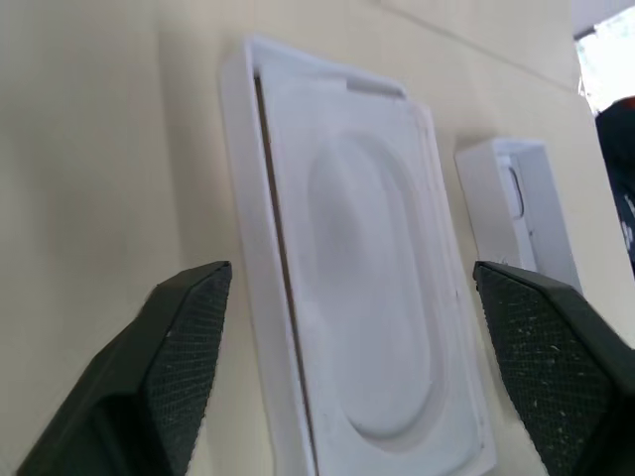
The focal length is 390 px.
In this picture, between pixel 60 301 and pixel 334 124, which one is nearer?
pixel 60 301

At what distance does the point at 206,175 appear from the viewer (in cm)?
13.2

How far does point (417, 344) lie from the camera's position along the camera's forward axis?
0.588 ft

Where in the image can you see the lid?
[516,199]

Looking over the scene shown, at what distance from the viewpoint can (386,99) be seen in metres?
0.197

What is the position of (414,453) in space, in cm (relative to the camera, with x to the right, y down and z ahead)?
(3.9, 8.8, 15.8)

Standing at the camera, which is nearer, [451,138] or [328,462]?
[328,462]

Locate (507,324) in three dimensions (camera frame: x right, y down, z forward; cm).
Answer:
(4.2, 1.9, 8.5)

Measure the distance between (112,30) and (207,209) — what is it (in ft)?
0.208

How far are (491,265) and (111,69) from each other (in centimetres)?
12.4

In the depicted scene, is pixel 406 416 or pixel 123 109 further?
pixel 406 416

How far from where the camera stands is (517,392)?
0.265 ft

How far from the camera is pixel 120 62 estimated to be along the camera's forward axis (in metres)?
0.121

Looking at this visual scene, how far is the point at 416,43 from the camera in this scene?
0.245 metres

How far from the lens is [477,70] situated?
0.982 feet

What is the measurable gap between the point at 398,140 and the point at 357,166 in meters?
0.034

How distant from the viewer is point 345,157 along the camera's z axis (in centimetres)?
17.2

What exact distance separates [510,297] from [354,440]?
0.282ft
